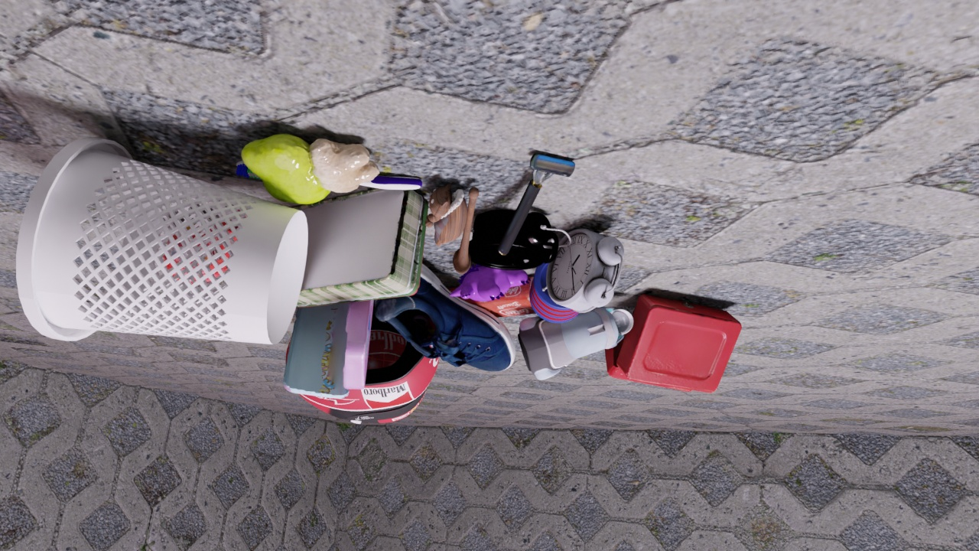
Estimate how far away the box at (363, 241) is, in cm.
77.1
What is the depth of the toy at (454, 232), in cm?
73.3
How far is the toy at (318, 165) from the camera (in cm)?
65.7
